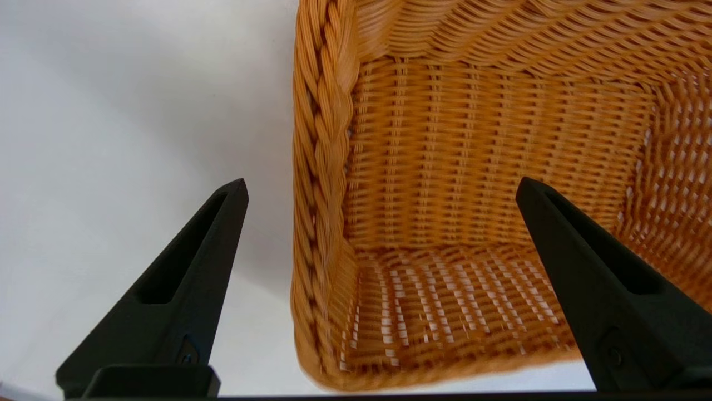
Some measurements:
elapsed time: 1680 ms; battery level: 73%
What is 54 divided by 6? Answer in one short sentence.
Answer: 54 divided by 6 is 9.
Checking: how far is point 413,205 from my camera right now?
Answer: About 228mm
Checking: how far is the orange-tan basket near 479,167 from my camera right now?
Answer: About 227mm
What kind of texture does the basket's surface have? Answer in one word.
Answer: Woven
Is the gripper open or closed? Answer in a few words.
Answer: It is open.
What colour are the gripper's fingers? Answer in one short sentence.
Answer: The gripper's fingers are black.
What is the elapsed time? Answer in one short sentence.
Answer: The elapsed time is 1680 ms.
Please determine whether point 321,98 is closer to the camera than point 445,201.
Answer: Yep
